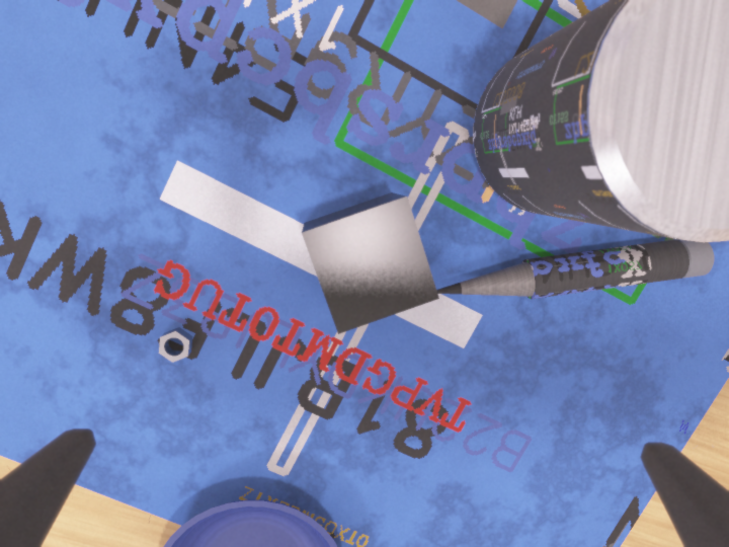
Camera distance of point 658,201? No need to be exact.

0.14 m

The marker at pixel 593,270 or the can at pixel 618,121: which one is farther away from the camera?

the marker

Can you tell me which is farther away, the block at pixel 370,261 or point 441,394?

point 441,394

How far is it from the marker at pixel 593,270 over to the can at pixel 618,121? No need to be exact.

0.12 m

Quick one: how much further out is the nut at pixel 169,350 than point 510,91? No need to be exact.

0.05 m

Camera distance of point 469,300? No need to be exact.

0.25 m

how far away is point 677,402 from point 658,201
No need to be exact.

0.18 m

